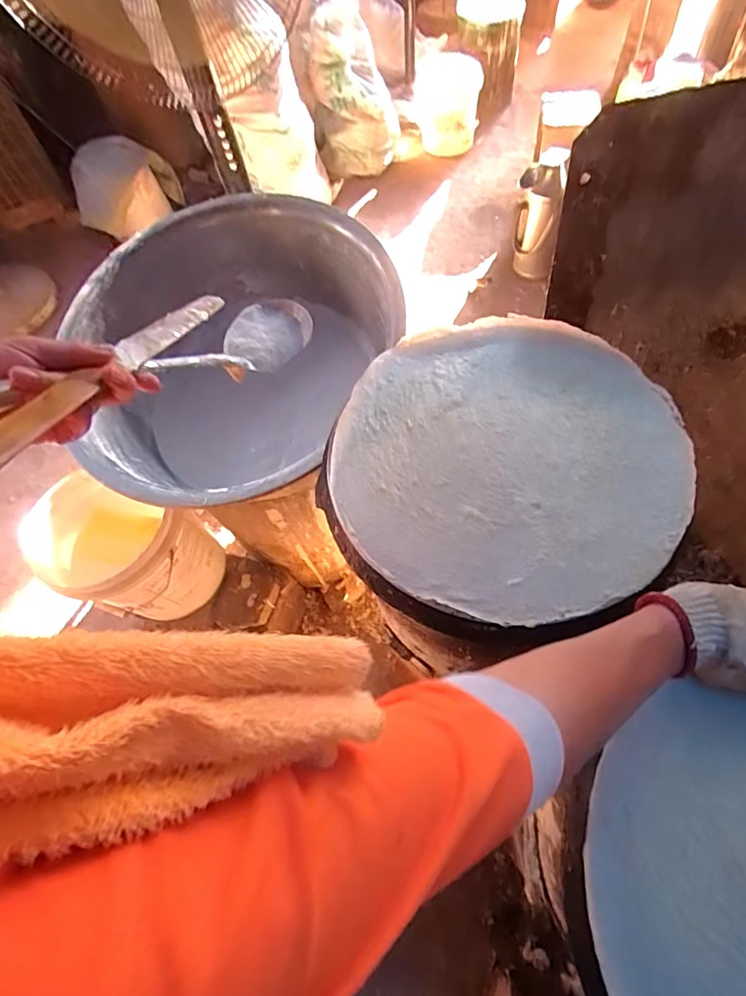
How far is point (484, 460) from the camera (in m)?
0.476
